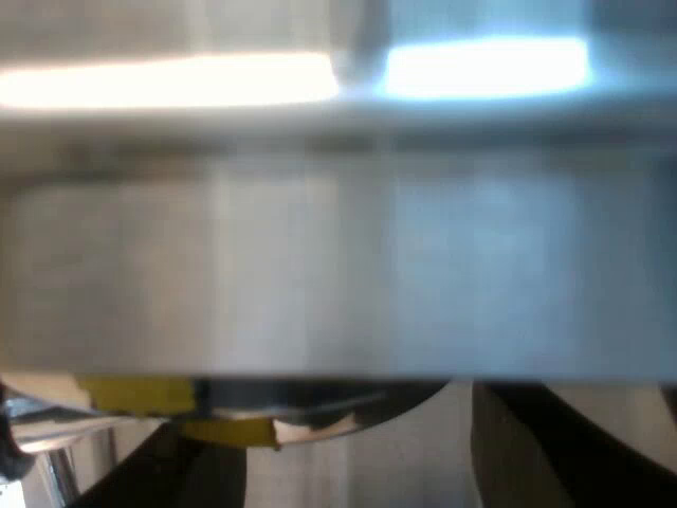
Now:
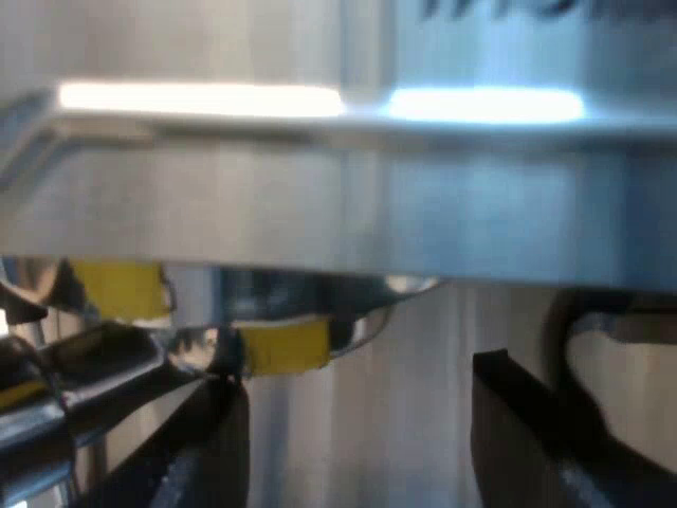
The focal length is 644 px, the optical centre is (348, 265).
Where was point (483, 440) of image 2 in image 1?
on the gripper
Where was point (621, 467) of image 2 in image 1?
on the gripper
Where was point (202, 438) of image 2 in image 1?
on the gripper
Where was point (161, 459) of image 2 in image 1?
on the gripper
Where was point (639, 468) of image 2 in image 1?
on the gripper
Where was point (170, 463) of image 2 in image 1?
on the gripper
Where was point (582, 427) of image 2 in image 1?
on the gripper
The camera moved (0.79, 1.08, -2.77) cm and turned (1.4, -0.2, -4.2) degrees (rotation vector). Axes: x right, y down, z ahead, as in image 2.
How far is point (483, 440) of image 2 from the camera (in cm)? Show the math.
Match in image 1: it moves with the camera, so can't triangulate
Depth by eye: about 10.9 cm
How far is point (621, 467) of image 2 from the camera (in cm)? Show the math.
Match in image 1: it moves with the camera, so can't triangulate
Depth by eye: about 7.8 cm
